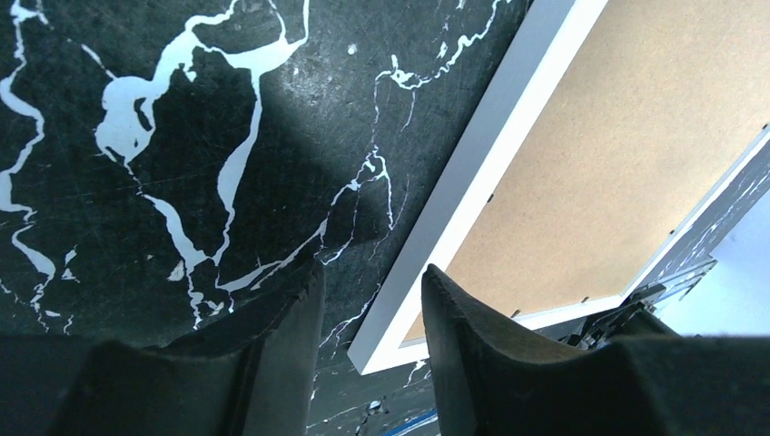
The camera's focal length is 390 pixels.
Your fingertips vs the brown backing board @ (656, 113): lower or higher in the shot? lower
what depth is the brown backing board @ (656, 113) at approximately 20.6 centimetres
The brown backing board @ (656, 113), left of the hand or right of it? right
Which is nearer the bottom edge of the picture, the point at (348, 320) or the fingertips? the point at (348, 320)
